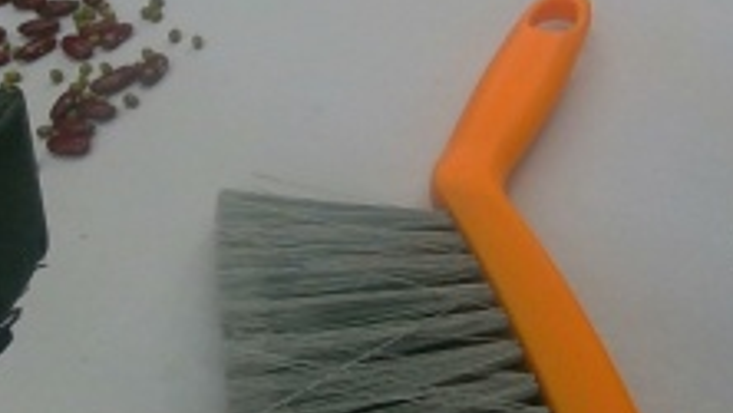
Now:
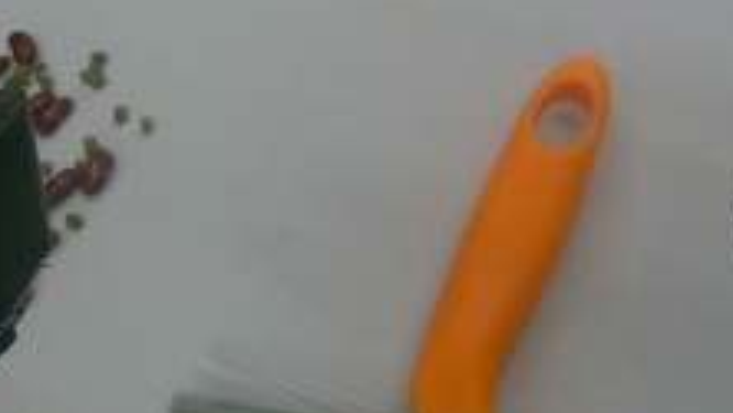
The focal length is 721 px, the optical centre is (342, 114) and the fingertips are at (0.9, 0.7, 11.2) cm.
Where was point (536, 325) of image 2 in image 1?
[539, 153]
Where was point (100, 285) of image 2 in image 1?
[153, 142]
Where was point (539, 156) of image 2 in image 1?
[537, 37]
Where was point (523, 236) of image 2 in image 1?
[525, 79]
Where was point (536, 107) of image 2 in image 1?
[532, 14]
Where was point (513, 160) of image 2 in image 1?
[514, 36]
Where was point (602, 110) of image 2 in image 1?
[587, 12]
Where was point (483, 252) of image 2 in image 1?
[492, 90]
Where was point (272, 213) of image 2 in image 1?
[306, 94]
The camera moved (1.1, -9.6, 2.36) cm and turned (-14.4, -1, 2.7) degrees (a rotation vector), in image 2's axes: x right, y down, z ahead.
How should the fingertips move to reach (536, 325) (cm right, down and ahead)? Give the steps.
Match in image 1: (539, 153)
Lens distortion: small
Corrected for the turn = (539, 153) rotated by (14.4, 1, -2.7) degrees = (554, -40)
Disparity in y = -40 - 325 = -365 px
Pixels from centre = -40 - 114 = -154 px
Depth = (focal length × move down - pixels from centre × move ahead) / disparity = (721 × (-9.6) - (-154) × 2.36) / (-365) = (-6921.6 - (-363.44)) / (-365) = -6558.16 / (-365) = 18.0 cm
Right of the camera = (x - centre x) × depth / focal length = (536 - 342) × 18.0 / 721 = 4.8 cm
Down from the camera = (y - centre y) × depth / focal length = (325 - 114) × 18.0 / 721 = 5.3 cm
Offset = (right, down, depth) - fingertips = (4.8, 5.3, 18.0) - (0.9, 0.7, 11.2) = (3.9, 4.6, 6.8) cm
Between the fingers? no
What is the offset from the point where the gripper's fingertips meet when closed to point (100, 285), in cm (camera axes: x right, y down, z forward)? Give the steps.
Match in image 1: (153, 142)
Lens distortion: small
Corrected for the turn = (153, 142) rotated by (14.4, 1, -2.7) degrees = (160, -32)
Disparity in y = -32 - 285 = -317 px
Pixels from centre = -32 - 114 = -146 px
Depth = (focal length × move down - pixels from centre × move ahead) / disparity = (721 × (-9.6) - (-146) × 2.36) / (-317) = (-6921.6 - (-344.56)) / (-317) = -6577.04 / (-317) = 20.7 cm
Right of the camera = (x - centre x) × depth / focal length = (100 - 342) × 20.7 / 721 = -6.9 cm
Down from the camera = (y - centre y) × depth / focal length = (285 - 114) × 20.7 / 721 = 4.9 cm
Offset = (right, down, depth) - fingertips = (-6.9, 4.9, 20.7) - (0.9, 0.7, 11.2) = (-7.8, 4.2, 9.5) cm
Between the fingers? no
